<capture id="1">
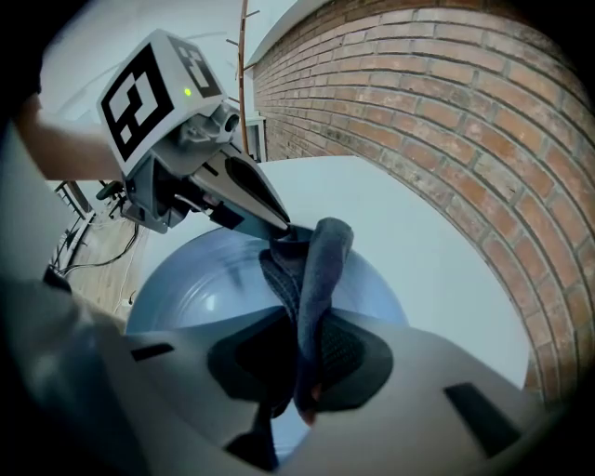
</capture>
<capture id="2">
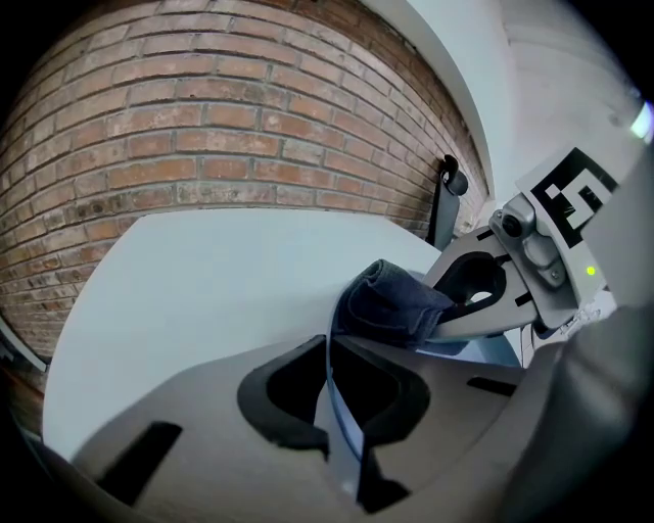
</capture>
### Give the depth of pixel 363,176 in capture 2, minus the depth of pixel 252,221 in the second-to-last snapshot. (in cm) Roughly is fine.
37

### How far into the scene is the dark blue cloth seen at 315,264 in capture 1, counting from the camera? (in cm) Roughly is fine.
10

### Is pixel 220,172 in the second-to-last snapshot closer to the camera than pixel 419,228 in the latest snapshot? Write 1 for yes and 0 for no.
1

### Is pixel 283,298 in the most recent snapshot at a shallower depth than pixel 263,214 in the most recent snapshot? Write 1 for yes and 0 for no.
1

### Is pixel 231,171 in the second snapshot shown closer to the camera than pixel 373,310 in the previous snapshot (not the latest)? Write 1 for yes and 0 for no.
0

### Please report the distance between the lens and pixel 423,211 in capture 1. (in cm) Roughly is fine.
27

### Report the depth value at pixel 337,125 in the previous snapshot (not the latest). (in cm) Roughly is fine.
49

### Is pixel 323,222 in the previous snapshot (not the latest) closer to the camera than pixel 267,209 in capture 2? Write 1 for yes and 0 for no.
1

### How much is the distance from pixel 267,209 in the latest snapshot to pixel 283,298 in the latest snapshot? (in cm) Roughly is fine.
30

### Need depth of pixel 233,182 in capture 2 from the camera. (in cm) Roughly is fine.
31

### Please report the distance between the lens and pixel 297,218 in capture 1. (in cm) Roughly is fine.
22

